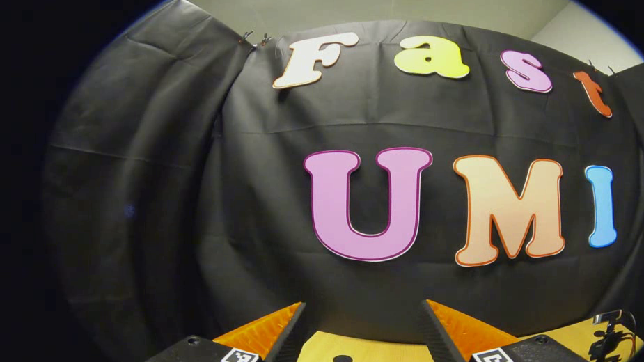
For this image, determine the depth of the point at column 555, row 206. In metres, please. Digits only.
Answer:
0.303
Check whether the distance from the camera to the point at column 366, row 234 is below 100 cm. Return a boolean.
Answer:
true
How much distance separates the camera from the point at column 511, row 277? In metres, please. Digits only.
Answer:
0.332
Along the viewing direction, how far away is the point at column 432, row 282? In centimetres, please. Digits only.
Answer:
41.8
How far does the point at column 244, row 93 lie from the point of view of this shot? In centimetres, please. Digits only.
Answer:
75.1
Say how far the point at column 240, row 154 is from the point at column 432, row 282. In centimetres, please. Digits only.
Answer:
67.0
